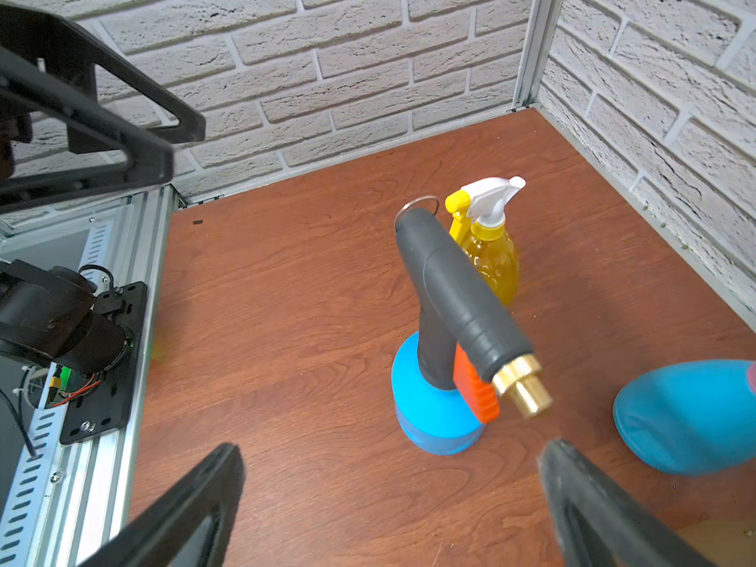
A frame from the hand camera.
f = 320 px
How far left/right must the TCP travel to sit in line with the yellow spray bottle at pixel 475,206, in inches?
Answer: Right: 2.5 inches
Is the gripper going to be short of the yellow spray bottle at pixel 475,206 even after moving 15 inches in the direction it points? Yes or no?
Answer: No
